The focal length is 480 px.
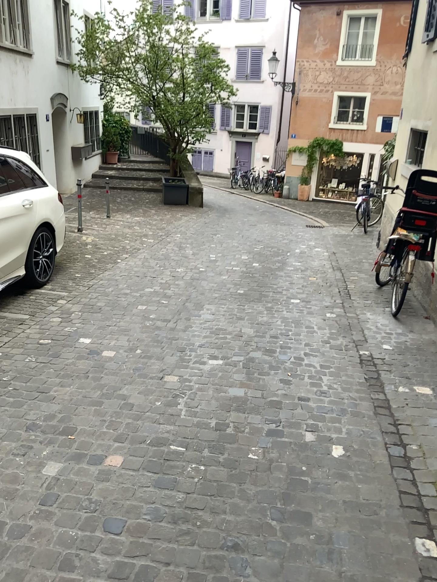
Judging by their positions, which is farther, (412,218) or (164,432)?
(412,218)

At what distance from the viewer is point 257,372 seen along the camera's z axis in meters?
3.44

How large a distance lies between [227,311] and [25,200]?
2.33m

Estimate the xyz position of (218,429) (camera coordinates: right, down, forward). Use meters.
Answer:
(0.01, 0.82, 2.73)

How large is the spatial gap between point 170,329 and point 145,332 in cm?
22

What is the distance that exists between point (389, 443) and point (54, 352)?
240 cm

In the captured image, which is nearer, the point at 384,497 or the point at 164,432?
the point at 384,497

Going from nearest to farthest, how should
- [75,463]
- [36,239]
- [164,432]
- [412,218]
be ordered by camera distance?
[75,463]
[164,432]
[412,218]
[36,239]

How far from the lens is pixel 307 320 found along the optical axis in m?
4.43

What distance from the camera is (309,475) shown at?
2369 millimetres

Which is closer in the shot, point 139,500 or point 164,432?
point 139,500

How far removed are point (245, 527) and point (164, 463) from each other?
1.84 ft

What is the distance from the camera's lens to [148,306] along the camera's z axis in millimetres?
4633

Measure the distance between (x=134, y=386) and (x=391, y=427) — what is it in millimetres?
1606

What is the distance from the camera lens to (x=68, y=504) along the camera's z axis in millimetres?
2100

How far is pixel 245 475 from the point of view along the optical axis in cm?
236

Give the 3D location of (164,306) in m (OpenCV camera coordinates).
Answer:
(-0.52, 0.21, 4.65)

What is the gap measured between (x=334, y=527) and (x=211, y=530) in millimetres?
520

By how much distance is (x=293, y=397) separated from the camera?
10.2 ft

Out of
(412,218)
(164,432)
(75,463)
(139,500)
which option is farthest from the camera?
(412,218)

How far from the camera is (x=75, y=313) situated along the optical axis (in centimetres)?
437

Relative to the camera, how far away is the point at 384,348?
3965 millimetres

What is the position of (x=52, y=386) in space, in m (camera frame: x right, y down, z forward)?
(-1.07, 0.66, 3.13)
